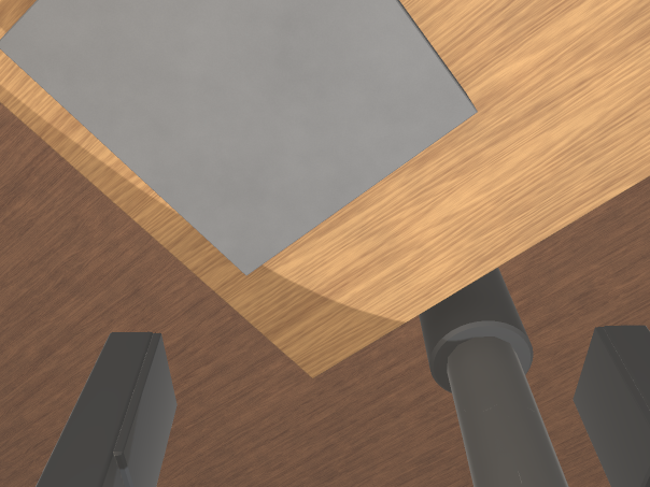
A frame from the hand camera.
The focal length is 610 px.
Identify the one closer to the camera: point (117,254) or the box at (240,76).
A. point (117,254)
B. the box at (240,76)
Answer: B. the box at (240,76)
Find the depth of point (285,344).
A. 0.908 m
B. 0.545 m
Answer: B. 0.545 m
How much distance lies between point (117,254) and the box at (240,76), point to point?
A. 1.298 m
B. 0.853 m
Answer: A. 1.298 m
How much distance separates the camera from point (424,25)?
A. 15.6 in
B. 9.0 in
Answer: A. 15.6 in
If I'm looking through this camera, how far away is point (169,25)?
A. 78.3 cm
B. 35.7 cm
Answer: B. 35.7 cm
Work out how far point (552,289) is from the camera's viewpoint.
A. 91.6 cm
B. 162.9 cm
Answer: B. 162.9 cm
